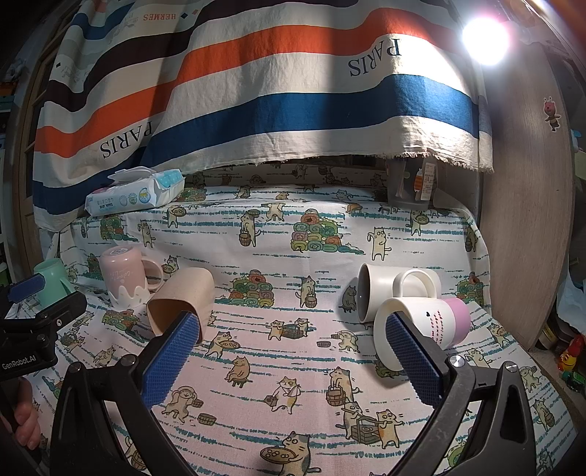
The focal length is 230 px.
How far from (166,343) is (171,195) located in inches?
14.33

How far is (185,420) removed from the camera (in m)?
0.136

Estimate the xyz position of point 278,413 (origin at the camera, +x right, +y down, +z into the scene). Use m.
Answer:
(-0.013, 0.146, 0.157)

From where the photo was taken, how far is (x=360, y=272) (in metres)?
0.326

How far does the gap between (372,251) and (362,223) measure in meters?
0.047

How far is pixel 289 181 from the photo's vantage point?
0.465m

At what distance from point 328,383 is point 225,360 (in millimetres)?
115

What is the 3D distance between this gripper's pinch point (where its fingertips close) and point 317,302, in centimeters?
22.0

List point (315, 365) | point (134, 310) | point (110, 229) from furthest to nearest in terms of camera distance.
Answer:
point (110, 229), point (134, 310), point (315, 365)

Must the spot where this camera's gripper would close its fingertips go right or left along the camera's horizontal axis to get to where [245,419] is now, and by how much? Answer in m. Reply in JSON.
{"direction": "left", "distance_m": 0.042}

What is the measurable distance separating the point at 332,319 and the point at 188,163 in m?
0.386

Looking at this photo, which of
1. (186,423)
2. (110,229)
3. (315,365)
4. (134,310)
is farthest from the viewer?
(110,229)

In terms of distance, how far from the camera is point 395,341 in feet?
0.316

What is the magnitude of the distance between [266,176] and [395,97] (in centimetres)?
30.6

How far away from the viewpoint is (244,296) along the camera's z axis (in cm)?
35.3

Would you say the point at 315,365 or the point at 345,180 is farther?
the point at 345,180

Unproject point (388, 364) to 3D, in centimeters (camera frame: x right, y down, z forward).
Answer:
(10.3, 12.8, 20.6)

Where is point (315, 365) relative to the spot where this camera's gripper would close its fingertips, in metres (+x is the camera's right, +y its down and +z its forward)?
(0.023, 0.091, 0.089)

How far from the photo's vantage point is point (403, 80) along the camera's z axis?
0.207 metres

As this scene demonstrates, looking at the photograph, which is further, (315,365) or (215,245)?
(215,245)

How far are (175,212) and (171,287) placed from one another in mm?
145

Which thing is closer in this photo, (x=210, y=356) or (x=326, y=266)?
(x=210, y=356)

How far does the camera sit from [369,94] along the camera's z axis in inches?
11.09

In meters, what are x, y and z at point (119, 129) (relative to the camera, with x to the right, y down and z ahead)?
(-0.343, -0.232, 0.298)

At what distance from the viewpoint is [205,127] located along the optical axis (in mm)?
347

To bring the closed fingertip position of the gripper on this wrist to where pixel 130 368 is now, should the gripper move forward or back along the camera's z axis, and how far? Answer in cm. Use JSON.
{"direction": "back", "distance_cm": 7.2}

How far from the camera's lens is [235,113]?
0.330 m
